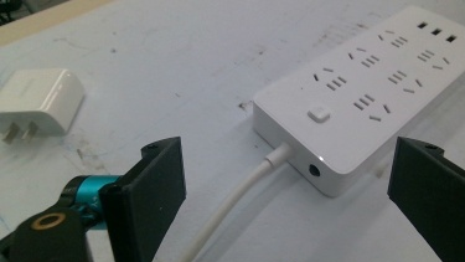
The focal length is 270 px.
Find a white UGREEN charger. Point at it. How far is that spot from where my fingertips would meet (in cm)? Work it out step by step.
Where the fingertips would meet: at (285, 166), depth ~ 11.4 cm
White UGREEN charger: at (41, 92), depth ~ 19.6 cm
Ahead = object depth - fingertip depth = 19.6 - 11.4 = 8.2 cm
Right of the fingertips ~ -17.2 cm
Down from the fingertips ~ -4.9 cm
Straight-line distance = sqrt(ahead**2 + right**2 + down**2) = sqrt(8.2**2 + (-17.2)**2 + (-4.9)**2) = 19.7 cm
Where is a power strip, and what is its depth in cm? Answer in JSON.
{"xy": [336, 109], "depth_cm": 18.5}
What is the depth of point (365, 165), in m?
0.17
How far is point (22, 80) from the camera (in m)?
0.20
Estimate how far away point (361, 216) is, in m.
0.17
